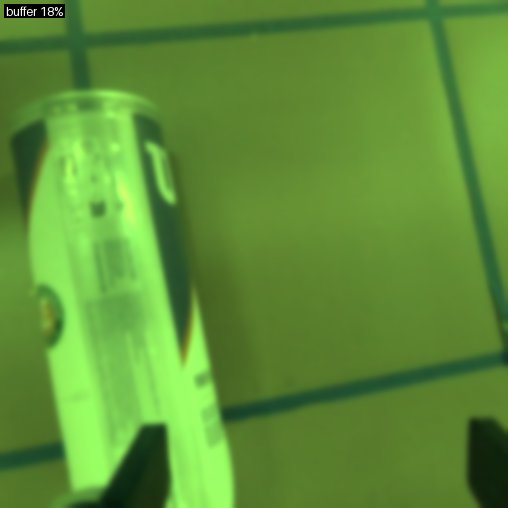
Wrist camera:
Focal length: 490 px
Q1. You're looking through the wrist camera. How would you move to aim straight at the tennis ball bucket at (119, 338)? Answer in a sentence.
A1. In the plane at right angles to the fingers, the tool must move to align with the tennis ball bucket at (119, 338) by 8.1 centimeters left and 1.7 centimeters up.

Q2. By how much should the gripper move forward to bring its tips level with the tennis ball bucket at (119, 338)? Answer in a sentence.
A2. The fingertips would draw level with the tennis ball bucket at (119, 338) after a forward move of 5.3 centimeters.

